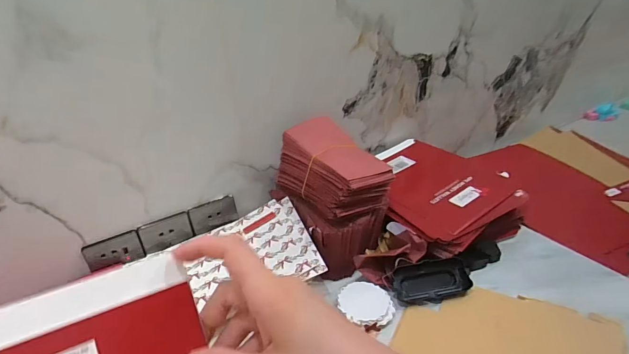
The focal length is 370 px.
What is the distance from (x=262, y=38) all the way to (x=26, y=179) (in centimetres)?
40.9

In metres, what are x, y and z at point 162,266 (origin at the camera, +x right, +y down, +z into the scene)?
(-0.108, 0.064, 0.258)

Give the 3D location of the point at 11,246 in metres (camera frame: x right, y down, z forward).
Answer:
(-0.440, 0.100, 0.519)

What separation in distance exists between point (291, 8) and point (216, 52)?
14.5 cm

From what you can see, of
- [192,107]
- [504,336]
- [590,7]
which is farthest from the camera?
[590,7]

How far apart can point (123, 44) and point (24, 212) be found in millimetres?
279

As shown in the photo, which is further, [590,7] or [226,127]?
[590,7]

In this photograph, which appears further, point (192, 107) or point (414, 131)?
point (414, 131)

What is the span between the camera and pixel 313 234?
573mm

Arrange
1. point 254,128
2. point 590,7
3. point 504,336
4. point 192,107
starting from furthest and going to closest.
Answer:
point 590,7
point 254,128
point 192,107
point 504,336

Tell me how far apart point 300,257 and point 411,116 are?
0.443m

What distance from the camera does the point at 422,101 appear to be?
0.836 meters

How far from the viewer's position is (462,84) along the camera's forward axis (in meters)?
0.880

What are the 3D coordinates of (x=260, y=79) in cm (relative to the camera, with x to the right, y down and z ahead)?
(-9.5, -16.9, 64.2)

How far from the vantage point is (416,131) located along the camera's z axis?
86.6cm

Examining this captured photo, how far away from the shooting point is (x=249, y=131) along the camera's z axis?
659 millimetres

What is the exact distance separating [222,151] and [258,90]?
12.3 cm

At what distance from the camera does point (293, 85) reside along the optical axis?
674 mm

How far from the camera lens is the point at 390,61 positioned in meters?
0.743

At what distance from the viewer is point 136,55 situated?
514mm

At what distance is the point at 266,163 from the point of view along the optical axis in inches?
27.11

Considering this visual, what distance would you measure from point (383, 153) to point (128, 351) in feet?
2.102
